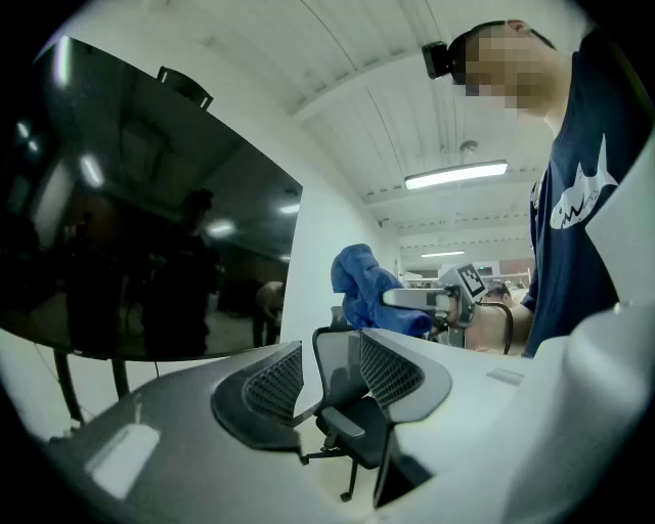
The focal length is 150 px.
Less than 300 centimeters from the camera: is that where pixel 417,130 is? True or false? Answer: True
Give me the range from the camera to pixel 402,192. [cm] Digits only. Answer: 210.2
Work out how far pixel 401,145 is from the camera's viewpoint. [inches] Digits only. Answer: 56.9
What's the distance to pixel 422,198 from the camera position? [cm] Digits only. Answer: 200.8
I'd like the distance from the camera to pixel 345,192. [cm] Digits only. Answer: 193.9
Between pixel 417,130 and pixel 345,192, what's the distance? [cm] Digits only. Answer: 112.2
